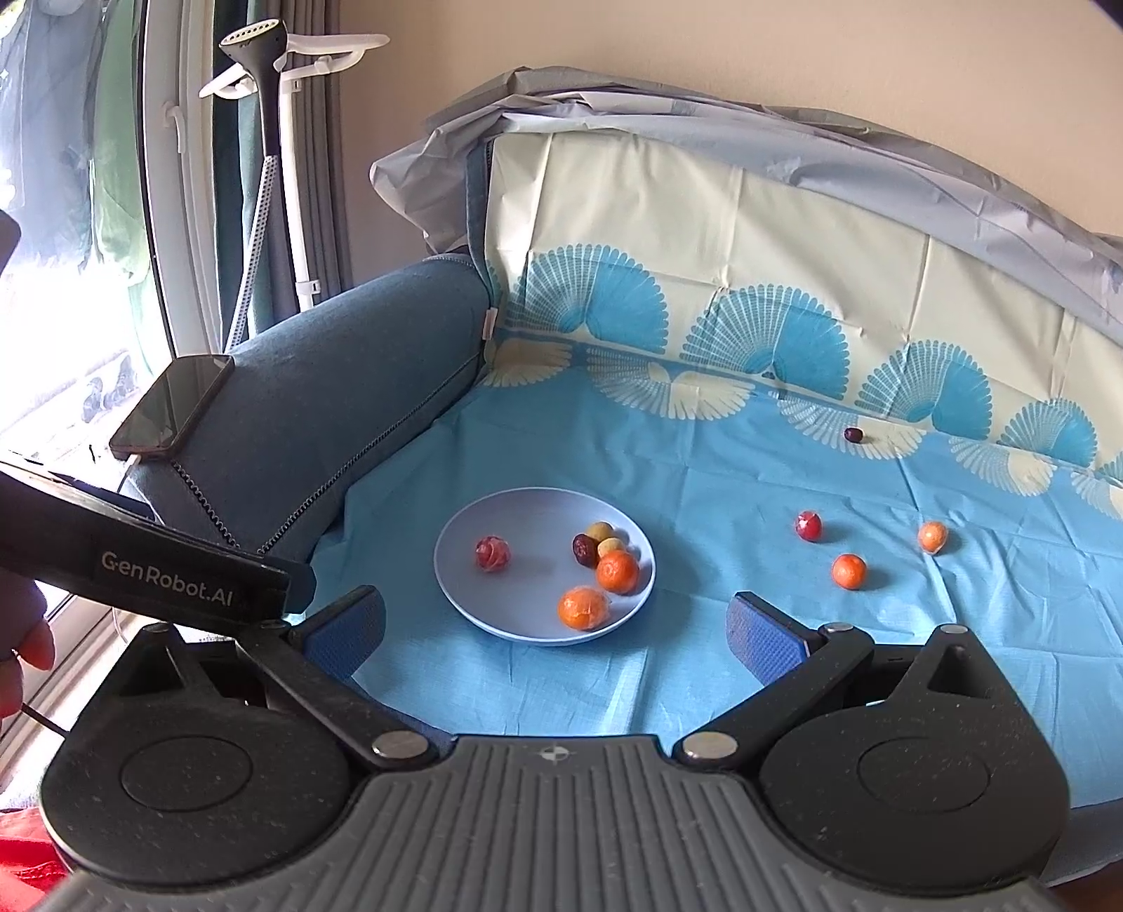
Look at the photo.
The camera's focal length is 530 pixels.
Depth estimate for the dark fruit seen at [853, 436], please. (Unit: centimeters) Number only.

68.1

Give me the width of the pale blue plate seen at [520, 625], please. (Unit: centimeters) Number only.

19.6

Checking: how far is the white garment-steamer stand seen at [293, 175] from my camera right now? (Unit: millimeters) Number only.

751

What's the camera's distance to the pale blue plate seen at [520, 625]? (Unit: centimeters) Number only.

41.5

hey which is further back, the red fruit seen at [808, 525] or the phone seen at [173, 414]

red fruit

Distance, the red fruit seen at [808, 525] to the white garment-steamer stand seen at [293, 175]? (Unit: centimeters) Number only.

97.7

